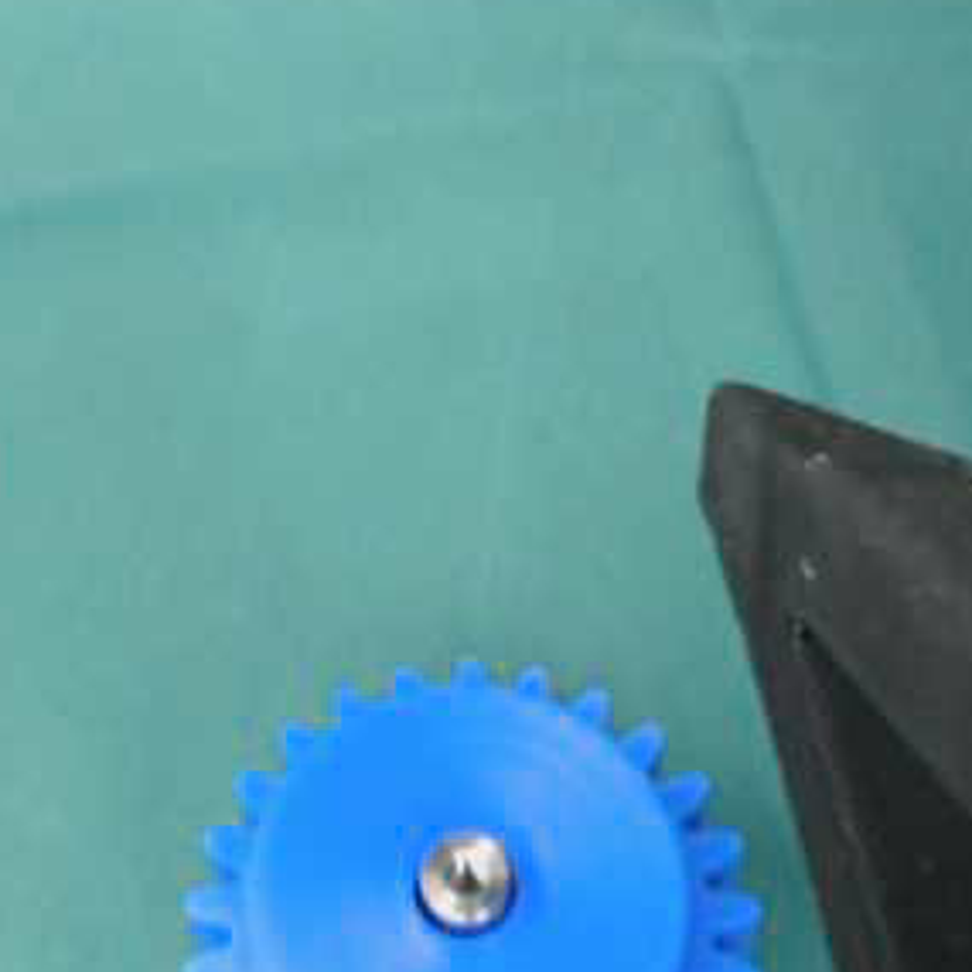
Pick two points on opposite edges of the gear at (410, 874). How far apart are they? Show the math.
True span ~ 7.1 cm
Endpoints: (216, 874), (731, 874)
Span in the image = 731 - 216 = 515 px
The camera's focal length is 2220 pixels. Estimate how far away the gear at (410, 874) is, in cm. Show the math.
Distance from the camera = focal length * true span / span in the image = 2220 * 7.1 / 515 = 30.6 cm
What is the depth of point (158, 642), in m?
0.366
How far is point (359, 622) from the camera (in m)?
0.365
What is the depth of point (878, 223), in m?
0.397
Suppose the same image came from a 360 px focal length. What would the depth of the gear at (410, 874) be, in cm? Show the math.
Distance from the camera = focal length * true span / span in the image = 360 * 7.1 / 515 = 5.0 cm
